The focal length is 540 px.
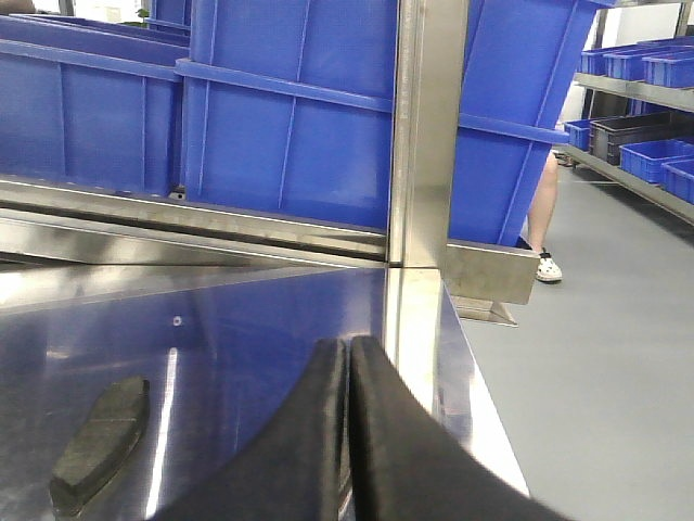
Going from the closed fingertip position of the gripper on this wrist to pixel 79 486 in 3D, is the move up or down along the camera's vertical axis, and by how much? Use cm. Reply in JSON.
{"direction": "down", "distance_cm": 10.8}

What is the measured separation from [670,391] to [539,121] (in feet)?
5.287

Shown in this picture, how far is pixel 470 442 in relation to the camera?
1.164 ft

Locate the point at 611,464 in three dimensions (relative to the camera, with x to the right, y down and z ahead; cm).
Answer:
(75.3, 63.7, 154.2)

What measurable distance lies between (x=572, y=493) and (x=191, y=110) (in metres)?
1.393

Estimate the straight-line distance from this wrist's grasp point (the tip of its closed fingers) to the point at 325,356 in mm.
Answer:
17

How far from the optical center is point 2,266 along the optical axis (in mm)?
601

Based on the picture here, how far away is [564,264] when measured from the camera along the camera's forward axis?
2.785 metres

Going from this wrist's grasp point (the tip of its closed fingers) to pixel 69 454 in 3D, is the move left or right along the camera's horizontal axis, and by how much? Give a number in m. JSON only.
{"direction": "left", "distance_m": 0.167}

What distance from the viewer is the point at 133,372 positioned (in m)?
0.417

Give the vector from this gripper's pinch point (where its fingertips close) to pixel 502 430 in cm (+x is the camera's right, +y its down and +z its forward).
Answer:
(10.7, 10.1, 25.2)

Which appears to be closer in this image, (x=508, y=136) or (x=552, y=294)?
(x=508, y=136)

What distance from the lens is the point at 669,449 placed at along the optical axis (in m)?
1.598

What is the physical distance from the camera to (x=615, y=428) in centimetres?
167.9

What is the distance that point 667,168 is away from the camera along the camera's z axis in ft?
9.823

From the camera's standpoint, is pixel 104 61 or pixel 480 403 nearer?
pixel 480 403

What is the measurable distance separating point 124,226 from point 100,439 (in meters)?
0.347

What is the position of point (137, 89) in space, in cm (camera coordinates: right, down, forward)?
(-26.2, -19.0, 67.0)

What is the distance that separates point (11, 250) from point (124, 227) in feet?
0.401

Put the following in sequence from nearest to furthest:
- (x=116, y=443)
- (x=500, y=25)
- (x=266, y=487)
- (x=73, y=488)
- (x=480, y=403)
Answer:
(x=266, y=487) < (x=73, y=488) < (x=116, y=443) < (x=480, y=403) < (x=500, y=25)

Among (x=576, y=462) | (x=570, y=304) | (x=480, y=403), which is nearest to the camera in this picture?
(x=480, y=403)

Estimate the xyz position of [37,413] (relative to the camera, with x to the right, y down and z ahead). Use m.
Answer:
(-0.212, 0.117, 0.368)

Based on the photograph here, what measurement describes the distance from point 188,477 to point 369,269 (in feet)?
1.135

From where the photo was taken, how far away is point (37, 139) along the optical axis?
693 millimetres

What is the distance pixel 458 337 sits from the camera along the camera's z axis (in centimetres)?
48.1

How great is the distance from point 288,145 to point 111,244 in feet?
0.784

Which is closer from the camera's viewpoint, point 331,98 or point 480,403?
point 480,403
